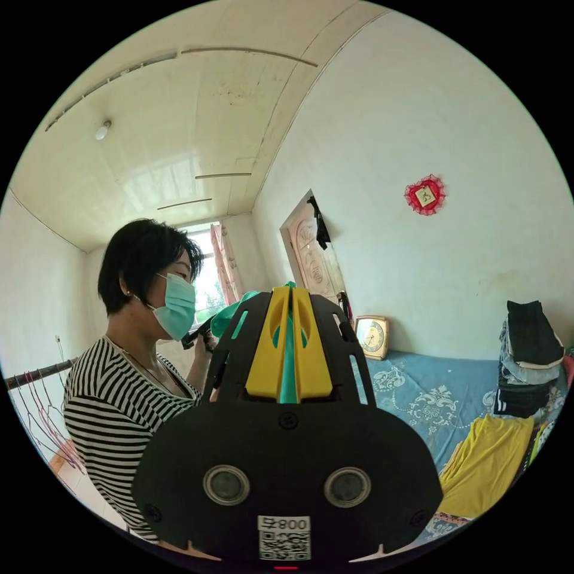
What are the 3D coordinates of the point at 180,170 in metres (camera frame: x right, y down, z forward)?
(-1.430, -1.601, 1.612)

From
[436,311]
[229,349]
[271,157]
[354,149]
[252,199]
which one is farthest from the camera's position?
[252,199]

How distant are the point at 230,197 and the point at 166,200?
113.1 cm

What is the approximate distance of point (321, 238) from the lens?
5.153ft

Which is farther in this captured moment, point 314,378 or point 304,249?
point 304,249

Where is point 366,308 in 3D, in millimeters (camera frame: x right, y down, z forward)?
(670, 149, 1330)

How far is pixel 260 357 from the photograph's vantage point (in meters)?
0.070

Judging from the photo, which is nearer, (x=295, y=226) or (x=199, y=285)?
(x=295, y=226)

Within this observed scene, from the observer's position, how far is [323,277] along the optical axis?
1.897m

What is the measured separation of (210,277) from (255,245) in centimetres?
112.9

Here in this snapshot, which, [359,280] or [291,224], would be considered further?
[291,224]

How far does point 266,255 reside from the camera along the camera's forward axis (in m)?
3.169

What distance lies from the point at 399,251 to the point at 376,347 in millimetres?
729

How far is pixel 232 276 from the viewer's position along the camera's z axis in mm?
2987

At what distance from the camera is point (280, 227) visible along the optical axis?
7.890 ft

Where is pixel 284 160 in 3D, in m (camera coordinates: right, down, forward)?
(-0.045, -1.705, 1.804)

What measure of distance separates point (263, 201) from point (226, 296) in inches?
72.03

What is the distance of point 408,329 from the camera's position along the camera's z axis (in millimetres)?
987

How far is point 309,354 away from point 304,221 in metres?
2.093

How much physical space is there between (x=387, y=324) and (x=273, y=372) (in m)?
1.297

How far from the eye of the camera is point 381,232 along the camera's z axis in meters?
1.023

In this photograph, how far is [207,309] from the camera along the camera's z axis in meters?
2.975

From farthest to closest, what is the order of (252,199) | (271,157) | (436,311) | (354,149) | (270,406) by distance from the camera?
(252,199) → (271,157) → (354,149) → (436,311) → (270,406)
